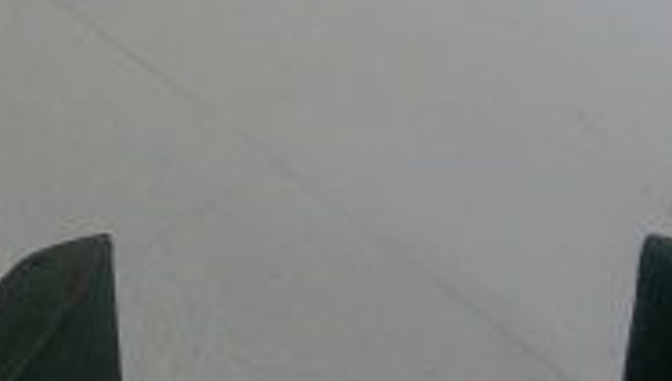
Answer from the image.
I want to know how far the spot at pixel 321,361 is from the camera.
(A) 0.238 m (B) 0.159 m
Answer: B
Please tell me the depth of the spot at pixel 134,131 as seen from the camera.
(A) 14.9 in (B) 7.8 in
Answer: B
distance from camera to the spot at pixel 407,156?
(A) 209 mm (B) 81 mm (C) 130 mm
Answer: A
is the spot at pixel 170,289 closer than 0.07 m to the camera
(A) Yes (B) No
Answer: B
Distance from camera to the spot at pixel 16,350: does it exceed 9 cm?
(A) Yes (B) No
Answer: B
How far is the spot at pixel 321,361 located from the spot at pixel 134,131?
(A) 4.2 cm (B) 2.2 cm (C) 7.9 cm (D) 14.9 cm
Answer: C
